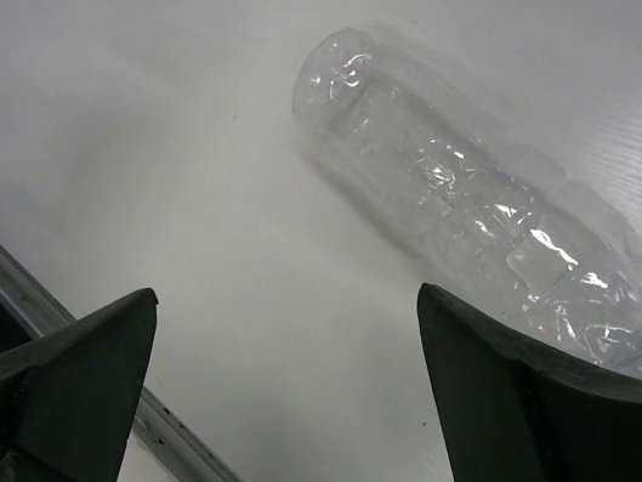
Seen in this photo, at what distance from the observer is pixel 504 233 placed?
0.227 m

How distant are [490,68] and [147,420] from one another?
0.987 feet

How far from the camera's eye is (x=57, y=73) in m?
0.401

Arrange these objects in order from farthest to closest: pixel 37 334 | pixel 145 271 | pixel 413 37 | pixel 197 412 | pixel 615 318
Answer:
1. pixel 37 334
2. pixel 145 271
3. pixel 197 412
4. pixel 413 37
5. pixel 615 318

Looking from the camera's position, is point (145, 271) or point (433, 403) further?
point (145, 271)

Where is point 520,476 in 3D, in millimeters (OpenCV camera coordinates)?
(34, 40, 83)

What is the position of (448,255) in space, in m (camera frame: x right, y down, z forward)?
(0.063, 0.007, 0.240)

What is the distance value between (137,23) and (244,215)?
190 millimetres

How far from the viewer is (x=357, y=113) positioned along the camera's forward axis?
27.3 centimetres

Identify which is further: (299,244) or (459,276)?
(299,244)

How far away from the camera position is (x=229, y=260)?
0.303 meters

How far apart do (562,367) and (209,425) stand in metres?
0.258

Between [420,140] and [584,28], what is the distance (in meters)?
0.090

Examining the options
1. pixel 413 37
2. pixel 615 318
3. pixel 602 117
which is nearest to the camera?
pixel 615 318

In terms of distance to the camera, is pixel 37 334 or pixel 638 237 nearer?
pixel 638 237

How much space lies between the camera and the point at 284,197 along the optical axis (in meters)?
0.290

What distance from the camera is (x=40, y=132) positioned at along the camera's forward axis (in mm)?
403

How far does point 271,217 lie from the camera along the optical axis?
0.960 feet

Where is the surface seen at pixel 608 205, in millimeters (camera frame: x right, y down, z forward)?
(127, -16, 216)

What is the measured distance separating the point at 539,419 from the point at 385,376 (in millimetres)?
182

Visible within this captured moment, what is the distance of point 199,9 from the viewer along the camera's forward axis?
336 millimetres

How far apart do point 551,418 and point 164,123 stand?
0.325 meters

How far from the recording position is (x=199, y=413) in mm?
301
